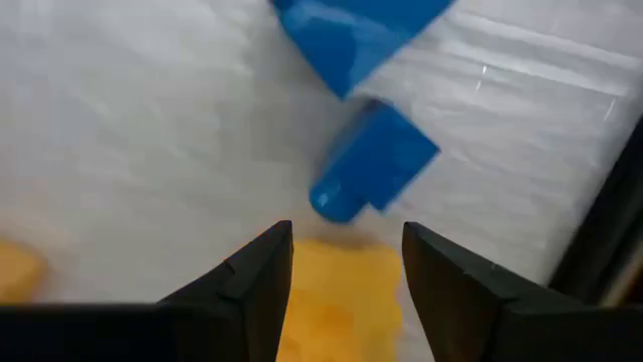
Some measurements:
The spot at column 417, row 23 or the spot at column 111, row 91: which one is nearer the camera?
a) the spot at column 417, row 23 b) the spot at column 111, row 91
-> a)
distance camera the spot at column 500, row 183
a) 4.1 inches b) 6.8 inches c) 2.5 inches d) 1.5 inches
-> b)
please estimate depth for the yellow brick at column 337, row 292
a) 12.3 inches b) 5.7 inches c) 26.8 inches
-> b)
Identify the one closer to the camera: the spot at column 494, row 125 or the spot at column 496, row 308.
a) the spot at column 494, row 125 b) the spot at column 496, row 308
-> b)
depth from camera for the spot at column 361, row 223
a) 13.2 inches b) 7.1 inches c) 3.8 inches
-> b)
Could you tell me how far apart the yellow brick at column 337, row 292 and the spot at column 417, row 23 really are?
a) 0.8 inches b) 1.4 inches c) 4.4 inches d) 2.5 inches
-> c)
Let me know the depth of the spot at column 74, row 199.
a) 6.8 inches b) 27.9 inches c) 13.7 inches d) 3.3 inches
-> a)
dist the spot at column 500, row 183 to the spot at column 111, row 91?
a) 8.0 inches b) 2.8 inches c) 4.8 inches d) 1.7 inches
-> a)
